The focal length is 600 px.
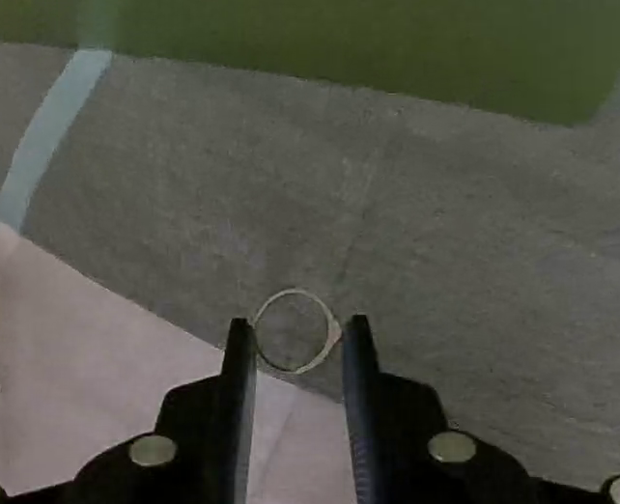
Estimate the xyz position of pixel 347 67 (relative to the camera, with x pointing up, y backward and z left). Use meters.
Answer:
(0.049, -0.153, -0.010)

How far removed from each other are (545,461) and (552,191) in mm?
71

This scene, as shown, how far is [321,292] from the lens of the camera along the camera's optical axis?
155 mm

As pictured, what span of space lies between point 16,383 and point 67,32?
0.364 ft

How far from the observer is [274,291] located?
6.18 inches

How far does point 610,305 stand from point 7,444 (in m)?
0.177

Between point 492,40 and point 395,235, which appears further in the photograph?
point 395,235

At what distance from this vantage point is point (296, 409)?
15.0cm

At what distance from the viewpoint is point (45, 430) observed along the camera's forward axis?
15.8 cm

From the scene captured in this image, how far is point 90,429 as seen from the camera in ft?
0.513

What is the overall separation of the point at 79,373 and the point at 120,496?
0.105m

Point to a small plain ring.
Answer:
(299,341)

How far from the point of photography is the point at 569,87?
133 millimetres

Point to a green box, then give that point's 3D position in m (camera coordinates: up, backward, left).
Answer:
(253, 12), at (0.057, -0.134, 0.014)

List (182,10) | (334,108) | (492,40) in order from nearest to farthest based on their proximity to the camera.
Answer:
1. (492,40)
2. (182,10)
3. (334,108)

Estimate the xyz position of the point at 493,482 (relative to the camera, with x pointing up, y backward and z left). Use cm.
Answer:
(-3.0, -7.0, -2.3)

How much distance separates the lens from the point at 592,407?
0.139 m

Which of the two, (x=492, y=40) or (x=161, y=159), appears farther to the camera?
(x=161, y=159)

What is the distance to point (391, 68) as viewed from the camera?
14.8 cm
